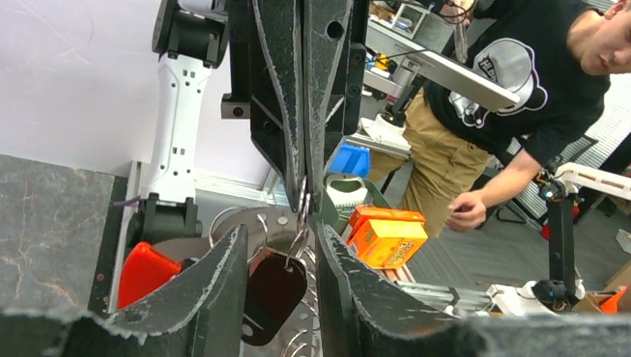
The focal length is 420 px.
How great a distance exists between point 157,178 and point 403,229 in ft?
1.630

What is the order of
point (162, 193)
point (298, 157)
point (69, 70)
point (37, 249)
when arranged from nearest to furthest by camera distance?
point (298, 157), point (162, 193), point (37, 249), point (69, 70)

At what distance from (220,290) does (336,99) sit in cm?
15.0

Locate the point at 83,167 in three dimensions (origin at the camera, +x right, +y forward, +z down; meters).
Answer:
(-0.454, 0.784, -0.022)

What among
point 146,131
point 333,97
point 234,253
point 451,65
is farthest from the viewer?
point 451,65

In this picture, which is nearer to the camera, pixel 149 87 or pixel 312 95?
pixel 312 95

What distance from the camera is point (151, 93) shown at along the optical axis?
0.749 metres

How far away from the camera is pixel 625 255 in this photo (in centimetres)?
397.9

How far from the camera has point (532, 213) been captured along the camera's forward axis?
4020 mm

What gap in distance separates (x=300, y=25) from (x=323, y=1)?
1.4cm

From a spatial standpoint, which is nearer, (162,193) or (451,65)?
(162,193)

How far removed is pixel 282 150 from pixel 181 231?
1.187 ft

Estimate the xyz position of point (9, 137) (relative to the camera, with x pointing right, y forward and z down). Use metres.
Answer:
(-0.555, 0.712, -0.075)

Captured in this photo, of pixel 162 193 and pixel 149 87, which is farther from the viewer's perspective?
pixel 149 87

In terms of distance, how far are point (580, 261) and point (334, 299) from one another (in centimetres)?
401.6

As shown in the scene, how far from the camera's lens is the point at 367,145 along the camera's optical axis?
145.1 cm

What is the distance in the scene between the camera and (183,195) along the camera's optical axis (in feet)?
1.744

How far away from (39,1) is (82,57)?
10.1 centimetres

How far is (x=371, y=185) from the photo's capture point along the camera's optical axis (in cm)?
109.4

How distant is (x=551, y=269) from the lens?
84.2 centimetres

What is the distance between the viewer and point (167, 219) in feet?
1.695

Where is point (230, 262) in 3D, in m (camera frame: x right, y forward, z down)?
(-0.021, 0.103, 0.021)

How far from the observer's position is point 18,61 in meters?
0.657
